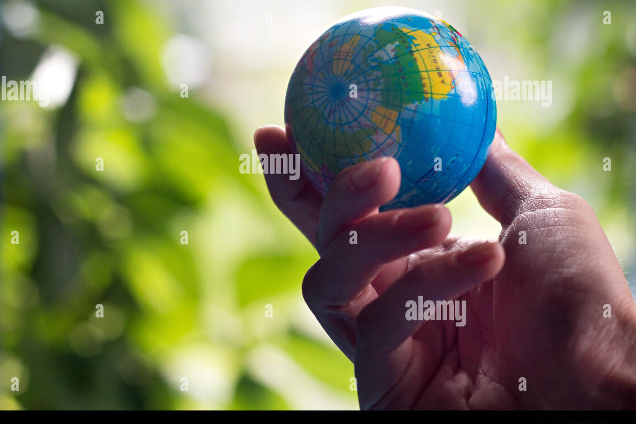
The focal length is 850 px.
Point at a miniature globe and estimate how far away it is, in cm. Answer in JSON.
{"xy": [392, 102], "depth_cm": 25.6}
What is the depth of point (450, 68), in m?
0.263
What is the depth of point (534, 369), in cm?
25.6
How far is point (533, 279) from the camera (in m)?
0.261
